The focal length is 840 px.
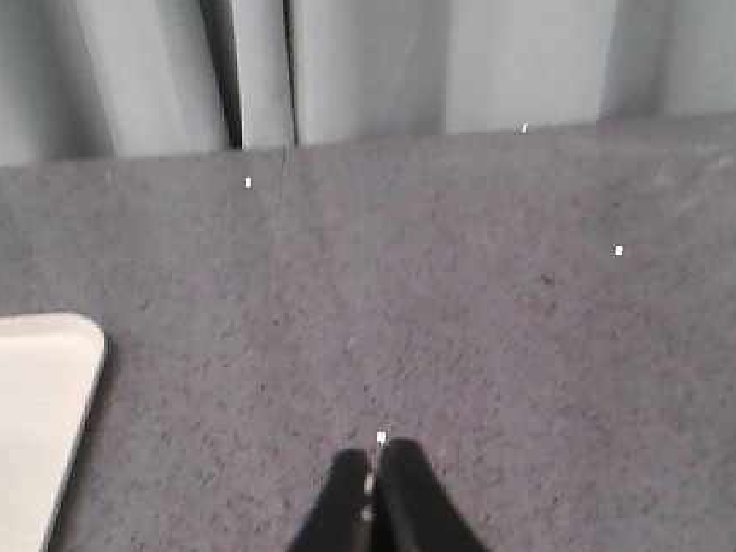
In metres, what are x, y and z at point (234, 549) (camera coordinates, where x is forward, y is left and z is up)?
(0.376, 0.059, -0.122)

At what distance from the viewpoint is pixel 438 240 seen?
1.778 ft

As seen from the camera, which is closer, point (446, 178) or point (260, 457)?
point (260, 457)

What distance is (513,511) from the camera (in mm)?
380

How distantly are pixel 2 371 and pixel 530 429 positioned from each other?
0.289 meters

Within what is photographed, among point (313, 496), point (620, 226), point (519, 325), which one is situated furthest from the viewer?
point (620, 226)

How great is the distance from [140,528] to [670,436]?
0.831 ft

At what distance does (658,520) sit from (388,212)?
0.899 feet

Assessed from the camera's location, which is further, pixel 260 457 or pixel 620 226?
pixel 620 226

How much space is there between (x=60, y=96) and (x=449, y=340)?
38.5cm

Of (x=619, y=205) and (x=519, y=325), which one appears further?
(x=619, y=205)

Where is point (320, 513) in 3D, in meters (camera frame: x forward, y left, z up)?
(0.093, 0.005, -0.026)

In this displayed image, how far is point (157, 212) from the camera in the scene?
58.8 cm

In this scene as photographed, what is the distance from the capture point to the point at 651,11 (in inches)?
24.51

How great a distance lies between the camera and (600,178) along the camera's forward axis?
1.913 feet

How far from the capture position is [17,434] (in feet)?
1.424

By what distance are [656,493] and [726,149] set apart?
31.2 cm

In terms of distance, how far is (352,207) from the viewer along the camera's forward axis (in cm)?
57.7

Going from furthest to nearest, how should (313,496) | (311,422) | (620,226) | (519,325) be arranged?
(620,226)
(519,325)
(311,422)
(313,496)

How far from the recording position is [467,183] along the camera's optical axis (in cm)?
59.0

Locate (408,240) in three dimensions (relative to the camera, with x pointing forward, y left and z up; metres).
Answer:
(0.544, -0.027, 0.023)

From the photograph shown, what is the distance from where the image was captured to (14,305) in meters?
0.520

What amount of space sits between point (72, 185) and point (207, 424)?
0.276 m
